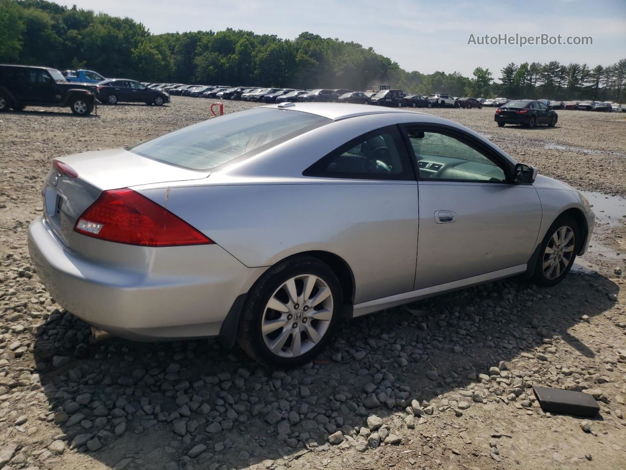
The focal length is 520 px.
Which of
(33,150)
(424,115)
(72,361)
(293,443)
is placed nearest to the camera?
(293,443)

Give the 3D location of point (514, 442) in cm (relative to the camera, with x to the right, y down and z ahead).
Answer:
(107, 110, 277)

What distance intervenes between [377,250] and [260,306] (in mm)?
894

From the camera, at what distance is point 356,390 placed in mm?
3162

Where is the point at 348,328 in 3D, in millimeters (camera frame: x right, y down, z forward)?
(268, 708, 3949)

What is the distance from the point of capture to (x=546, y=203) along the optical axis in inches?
178

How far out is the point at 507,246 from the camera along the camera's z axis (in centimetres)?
427

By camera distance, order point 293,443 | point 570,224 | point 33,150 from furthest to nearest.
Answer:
point 33,150 > point 570,224 > point 293,443

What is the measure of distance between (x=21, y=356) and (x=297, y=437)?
1825mm

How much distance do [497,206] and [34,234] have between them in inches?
130

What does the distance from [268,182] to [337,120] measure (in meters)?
0.85

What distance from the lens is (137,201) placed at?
2.68m

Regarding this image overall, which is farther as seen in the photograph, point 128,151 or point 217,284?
point 128,151

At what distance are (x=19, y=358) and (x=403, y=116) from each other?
302cm

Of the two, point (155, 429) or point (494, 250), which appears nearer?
point (155, 429)

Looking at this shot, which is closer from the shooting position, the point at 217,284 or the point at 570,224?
the point at 217,284

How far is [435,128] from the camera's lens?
396 centimetres

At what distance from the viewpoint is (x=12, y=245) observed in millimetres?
5133

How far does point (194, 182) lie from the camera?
2.85 m

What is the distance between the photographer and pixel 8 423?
2621mm

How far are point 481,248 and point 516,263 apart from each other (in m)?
0.63

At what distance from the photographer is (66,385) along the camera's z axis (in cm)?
297

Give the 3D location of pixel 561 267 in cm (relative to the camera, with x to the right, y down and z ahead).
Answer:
(237, 31, 500)
